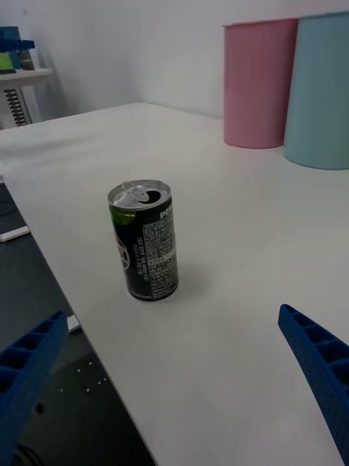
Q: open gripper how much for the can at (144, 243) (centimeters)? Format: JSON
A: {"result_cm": 5.0}
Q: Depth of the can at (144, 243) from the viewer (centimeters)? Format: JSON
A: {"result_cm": 23.1}
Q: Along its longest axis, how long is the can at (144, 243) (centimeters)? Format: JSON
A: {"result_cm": 11.2}
